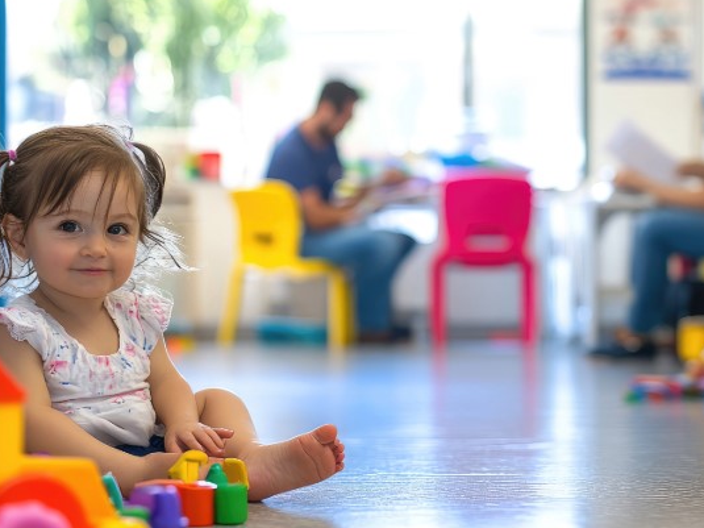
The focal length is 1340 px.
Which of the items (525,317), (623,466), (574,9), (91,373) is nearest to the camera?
(91,373)

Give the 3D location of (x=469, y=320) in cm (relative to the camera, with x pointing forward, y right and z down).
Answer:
(647, 57, 27)

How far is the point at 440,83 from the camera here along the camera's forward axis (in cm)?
673

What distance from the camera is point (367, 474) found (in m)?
1.78

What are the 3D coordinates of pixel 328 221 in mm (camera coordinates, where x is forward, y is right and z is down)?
(5369, -94, -168)

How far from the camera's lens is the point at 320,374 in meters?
3.78

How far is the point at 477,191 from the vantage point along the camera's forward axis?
5.48 meters

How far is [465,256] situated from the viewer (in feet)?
18.2

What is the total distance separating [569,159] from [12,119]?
2753 millimetres

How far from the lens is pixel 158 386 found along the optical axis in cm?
165

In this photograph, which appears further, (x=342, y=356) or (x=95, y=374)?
(x=342, y=356)

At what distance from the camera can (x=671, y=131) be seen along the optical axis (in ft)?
21.2

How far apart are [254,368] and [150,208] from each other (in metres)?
2.43

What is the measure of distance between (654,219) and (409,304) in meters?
2.41

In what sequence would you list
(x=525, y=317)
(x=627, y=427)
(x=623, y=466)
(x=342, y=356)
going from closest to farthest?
(x=623, y=466) < (x=627, y=427) < (x=342, y=356) < (x=525, y=317)

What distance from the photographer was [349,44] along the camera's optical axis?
22.3 feet

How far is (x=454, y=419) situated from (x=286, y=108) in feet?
14.8

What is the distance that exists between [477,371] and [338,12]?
10.8ft

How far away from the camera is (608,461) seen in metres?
1.91

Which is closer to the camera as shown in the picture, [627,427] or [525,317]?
[627,427]

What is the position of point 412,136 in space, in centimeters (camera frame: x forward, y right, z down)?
(678, 31, -65)

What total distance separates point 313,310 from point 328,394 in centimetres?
314
